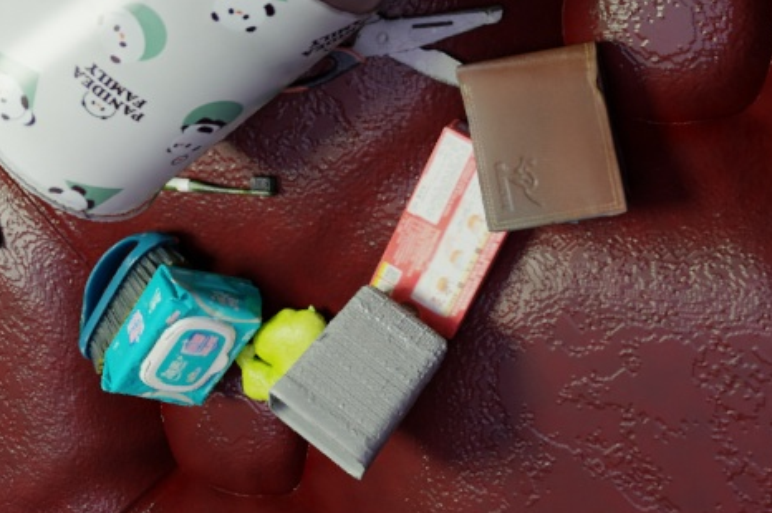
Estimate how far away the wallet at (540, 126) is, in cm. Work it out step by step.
Opposite edges: (524, 53), (558, 224)
Physical size across the line of sight ~ 12.1 cm
Apparent size = sqrt((558 - 524)**2 + (224 - 53)**2) = 174 px
Focal length ~ 1520 px
Depth = focal length * physical size / apparent size = 1520 * 12.1 / 174 = 105.7 cm
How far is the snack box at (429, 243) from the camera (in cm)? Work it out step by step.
Opposite edges: (471, 139), (392, 299)
Physical size across the line of sight ~ 13.3 cm
Apparent size = sqrt((471 - 392)**2 + (299 - 139)**2) = 178 px
Depth = focal length * physical size / apparent size = 1520 * 13.3 / 178 = 113.6 cm
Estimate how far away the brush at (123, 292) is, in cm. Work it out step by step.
Opposite edges: (175, 237), (80, 352)
Physical size across the line of sight ~ 12.6 cm
Apparent size = sqrt((175 - 80)**2 + (352 - 237)**2) = 149 px
Depth = focal length * physical size / apparent size = 1520 * 12.6 / 149 = 128.5 cm
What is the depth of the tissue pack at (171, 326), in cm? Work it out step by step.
Opposite edges: (224, 274), (144, 398)
Physical size across the line of sight ~ 12.0 cm
Apparent size = sqrt((224 - 144)**2 + (398 - 274)**2) = 148 px
Depth = focal length * physical size / apparent size = 1520 * 12.0 / 148 = 123.2 cm
